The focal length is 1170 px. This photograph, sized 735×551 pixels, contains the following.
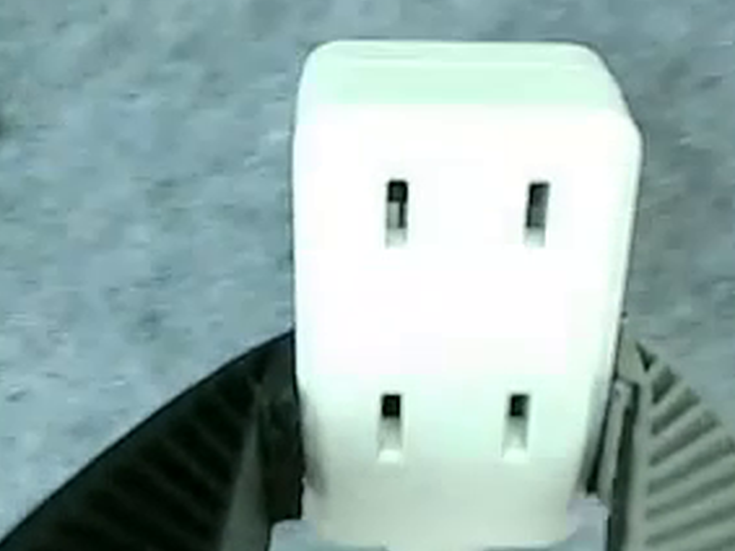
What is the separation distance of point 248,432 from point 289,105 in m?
0.053

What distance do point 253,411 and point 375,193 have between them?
0.086 ft

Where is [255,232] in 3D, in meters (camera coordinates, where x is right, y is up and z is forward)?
(-0.016, 0.006, 0.164)

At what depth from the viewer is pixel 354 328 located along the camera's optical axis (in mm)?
115

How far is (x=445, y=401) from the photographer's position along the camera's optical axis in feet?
0.390

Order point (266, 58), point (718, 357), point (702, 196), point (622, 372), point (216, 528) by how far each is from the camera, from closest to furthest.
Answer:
point (216, 528), point (622, 372), point (266, 58), point (702, 196), point (718, 357)

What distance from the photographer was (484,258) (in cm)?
11.0

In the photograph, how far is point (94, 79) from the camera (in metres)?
0.146

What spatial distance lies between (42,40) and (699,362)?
0.366ft

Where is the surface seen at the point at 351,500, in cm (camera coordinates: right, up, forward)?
(-0.2, -2.4, 12.6)

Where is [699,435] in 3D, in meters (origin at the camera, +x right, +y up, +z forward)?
(0.031, -0.015, 0.110)

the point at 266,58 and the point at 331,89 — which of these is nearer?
the point at 331,89

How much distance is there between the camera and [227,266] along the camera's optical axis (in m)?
0.167

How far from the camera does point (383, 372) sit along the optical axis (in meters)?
0.117

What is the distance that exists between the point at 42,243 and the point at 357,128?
0.239ft

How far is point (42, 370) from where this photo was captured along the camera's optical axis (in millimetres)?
176

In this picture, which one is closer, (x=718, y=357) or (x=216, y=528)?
(x=216, y=528)

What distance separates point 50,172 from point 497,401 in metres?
0.070

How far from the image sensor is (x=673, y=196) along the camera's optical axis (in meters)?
0.166

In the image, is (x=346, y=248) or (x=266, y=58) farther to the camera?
(x=266, y=58)

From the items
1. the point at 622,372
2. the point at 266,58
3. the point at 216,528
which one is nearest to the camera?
the point at 216,528

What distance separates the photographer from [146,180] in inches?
6.17
